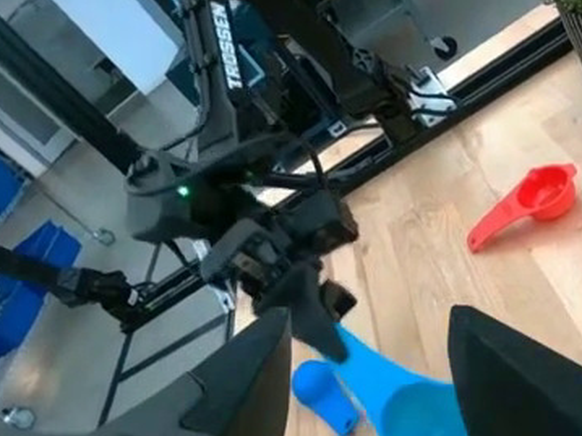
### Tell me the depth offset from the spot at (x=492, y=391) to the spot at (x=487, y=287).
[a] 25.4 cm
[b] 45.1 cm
b

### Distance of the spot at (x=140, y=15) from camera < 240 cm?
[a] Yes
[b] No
b

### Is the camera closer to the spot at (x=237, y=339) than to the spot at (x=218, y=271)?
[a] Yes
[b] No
a

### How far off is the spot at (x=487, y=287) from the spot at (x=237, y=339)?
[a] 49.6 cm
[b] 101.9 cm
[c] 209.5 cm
a

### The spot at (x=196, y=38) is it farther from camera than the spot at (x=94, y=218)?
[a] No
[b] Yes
a

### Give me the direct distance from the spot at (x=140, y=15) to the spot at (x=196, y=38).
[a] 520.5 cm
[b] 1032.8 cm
a

